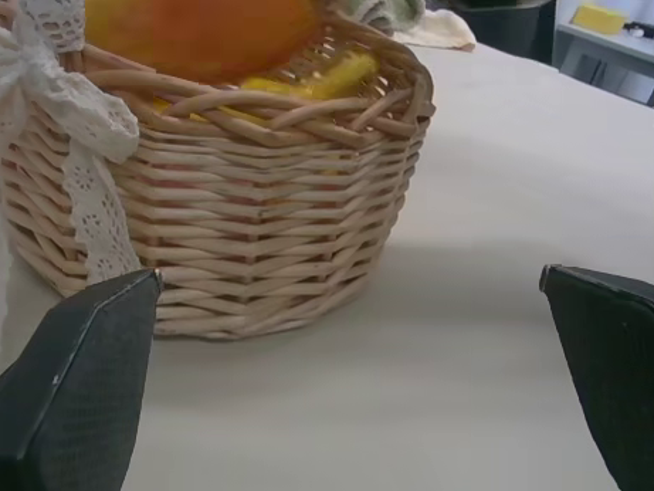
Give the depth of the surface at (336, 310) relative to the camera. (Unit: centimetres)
25.1 centimetres
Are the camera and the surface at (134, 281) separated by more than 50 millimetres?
Yes
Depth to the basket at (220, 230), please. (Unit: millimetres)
179 millimetres
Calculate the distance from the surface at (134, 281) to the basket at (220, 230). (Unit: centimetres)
9.0 centimetres
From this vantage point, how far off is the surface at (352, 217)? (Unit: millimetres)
207 millimetres
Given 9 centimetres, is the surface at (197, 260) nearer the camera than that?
No
